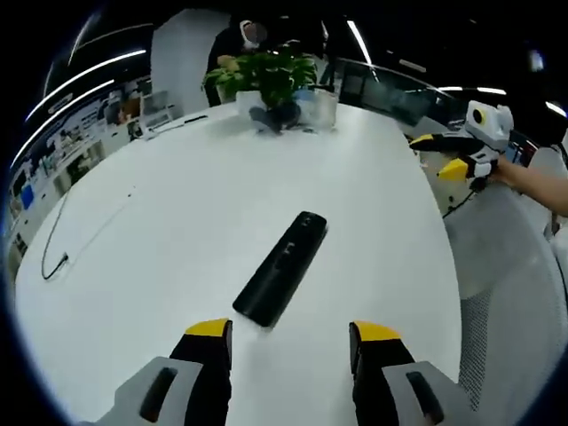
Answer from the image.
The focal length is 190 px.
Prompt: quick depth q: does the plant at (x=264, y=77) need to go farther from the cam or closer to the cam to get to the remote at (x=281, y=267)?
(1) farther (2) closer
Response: 2

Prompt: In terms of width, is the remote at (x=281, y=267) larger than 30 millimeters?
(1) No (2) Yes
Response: 2

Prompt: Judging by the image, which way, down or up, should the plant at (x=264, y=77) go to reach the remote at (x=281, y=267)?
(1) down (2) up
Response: 1

